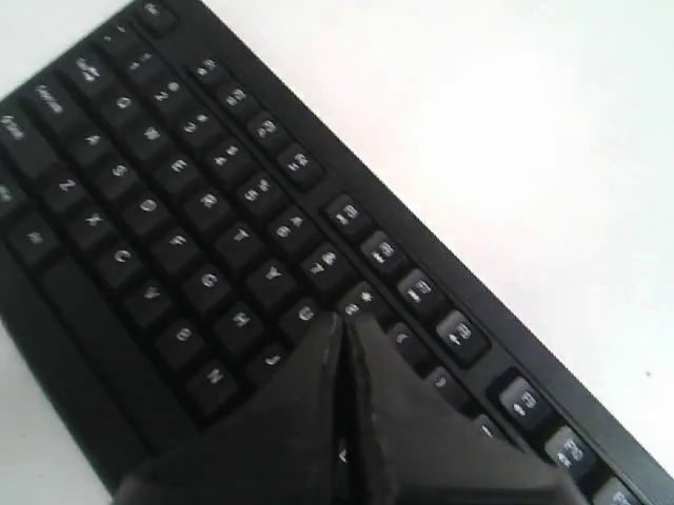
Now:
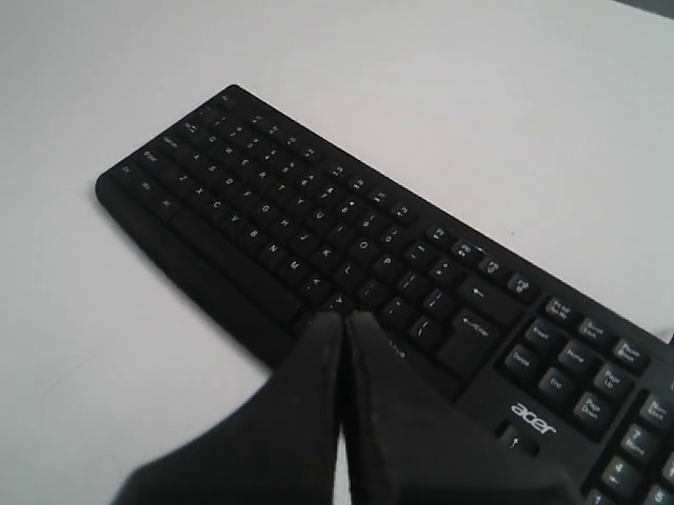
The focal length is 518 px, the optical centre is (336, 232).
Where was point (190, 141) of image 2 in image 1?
[83, 99]
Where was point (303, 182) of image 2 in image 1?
[278, 225]
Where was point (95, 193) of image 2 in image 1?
out of view
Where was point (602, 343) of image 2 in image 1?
out of view
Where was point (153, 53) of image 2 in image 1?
out of view
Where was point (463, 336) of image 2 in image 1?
out of view
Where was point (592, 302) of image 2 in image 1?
out of view
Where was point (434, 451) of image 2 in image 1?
on the gripper
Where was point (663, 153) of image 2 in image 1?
out of view
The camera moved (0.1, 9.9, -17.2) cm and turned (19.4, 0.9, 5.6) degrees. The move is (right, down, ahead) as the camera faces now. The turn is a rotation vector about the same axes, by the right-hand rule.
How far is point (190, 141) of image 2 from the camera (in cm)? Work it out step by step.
In image 1: (83, 99)
Lens distortion: small
Corrected for the turn = (83, 99) rotated by (-19.4, -0.9, -5.6) degrees = (75, 302)
Shift in y = 302 - 141 = 161 px
Pixels from centre = 302 - 232 = 70 px
Depth = (focal length · move down - pixels from centre · move ahead) / shift = (518 · 9.9 - 70 · (-17.2)) / 161 = (5128.2 - (-1204)) / 161 = 6332.2 / 161 = 39.3 cm
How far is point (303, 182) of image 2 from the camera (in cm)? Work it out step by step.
In image 1: (278, 225)
Lens distortion: small
Corrected for the turn = (278, 225) rotated by (-19.4, -0.9, -5.6) degrees = (275, 413)
Shift in y = 413 - 182 = 231 px
Pixels from centre = 413 - 232 = 181 px
Depth = (focal length · move down - pixels from centre · move ahead) / shift = (518 · 9.9 - 181 · (-17.2)) / 231 = (5128.2 - (-3113.2)) / 231 = 8241.4 / 231 = 35.7 cm
